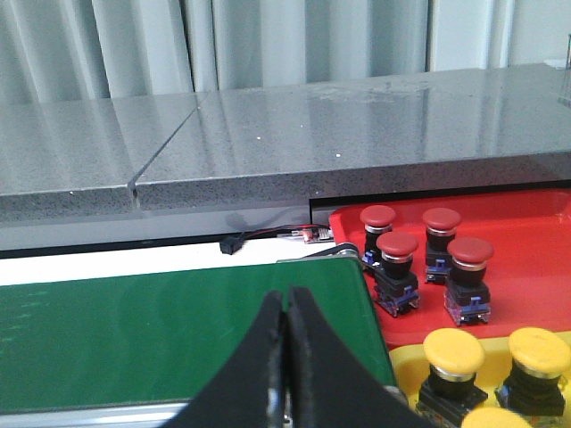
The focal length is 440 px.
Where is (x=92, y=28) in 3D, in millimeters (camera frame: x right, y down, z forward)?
(-474, -436, 1105)

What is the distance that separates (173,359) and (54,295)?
0.155 meters

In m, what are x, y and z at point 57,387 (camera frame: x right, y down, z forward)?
(-0.151, 0.124, 0.298)

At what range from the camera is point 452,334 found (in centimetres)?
29.8

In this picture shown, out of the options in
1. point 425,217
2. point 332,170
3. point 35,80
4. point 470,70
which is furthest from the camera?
point 35,80

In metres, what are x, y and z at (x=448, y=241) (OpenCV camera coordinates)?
(0.167, 0.038, 0.445)

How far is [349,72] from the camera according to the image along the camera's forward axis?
46.13 inches

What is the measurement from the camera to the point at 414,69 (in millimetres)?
1147

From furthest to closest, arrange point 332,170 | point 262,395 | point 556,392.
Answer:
point 332,170, point 556,392, point 262,395

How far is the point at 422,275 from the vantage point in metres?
0.487

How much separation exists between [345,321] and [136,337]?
16.0 cm

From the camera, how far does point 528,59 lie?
1.108 m

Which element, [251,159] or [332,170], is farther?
[251,159]

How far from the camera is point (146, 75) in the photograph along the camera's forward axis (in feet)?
3.796

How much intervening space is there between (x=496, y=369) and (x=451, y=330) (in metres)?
0.079

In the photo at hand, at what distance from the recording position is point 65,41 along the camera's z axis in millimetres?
1126

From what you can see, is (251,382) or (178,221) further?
(178,221)

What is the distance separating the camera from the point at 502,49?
1.095 metres

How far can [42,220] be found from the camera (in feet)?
1.910

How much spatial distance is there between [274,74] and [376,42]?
277 mm

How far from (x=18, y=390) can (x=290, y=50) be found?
1.003 metres

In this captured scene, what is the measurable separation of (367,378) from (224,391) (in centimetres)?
2.3

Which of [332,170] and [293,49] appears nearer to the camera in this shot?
[332,170]
